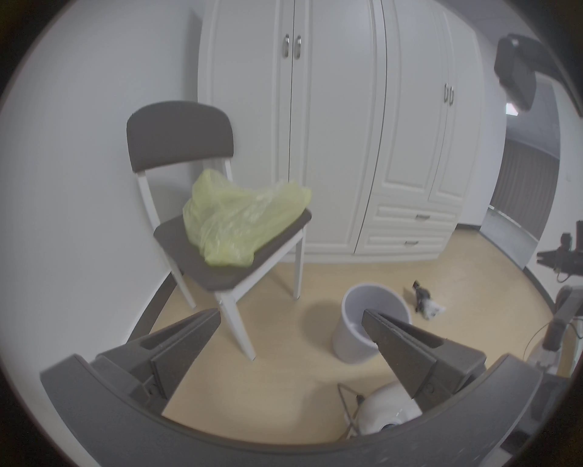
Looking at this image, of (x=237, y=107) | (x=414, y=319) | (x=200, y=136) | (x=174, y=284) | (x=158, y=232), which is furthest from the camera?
(x=174, y=284)

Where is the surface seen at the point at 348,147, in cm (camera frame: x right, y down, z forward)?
(24.3, -37.1, 59.8)

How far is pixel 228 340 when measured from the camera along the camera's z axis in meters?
0.521

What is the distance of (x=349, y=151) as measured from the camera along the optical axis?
60.9cm

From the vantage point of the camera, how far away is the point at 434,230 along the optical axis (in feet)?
2.685

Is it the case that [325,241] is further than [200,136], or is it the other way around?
[325,241]

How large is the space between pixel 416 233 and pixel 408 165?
17.54 inches

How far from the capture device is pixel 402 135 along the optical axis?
1.808 ft

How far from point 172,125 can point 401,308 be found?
912mm

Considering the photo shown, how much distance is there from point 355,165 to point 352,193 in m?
0.132

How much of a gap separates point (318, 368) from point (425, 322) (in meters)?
0.572

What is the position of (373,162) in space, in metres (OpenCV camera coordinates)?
(0.374, -0.325, 0.628)

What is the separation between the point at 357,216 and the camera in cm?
77.4

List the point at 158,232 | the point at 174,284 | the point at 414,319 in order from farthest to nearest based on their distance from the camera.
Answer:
1. the point at 174,284
2. the point at 414,319
3. the point at 158,232

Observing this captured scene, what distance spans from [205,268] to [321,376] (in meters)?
0.529

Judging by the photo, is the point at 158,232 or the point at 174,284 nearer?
the point at 158,232

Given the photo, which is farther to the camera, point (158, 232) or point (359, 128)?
point (359, 128)

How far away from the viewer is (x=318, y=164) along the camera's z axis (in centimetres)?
64.0

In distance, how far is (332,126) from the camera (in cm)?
55.5

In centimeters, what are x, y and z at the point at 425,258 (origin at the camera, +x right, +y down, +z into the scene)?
(101.0, 18.7, 95.6)

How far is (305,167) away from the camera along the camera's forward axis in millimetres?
649

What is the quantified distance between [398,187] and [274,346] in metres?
0.914

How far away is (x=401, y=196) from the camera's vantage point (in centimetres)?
70.7
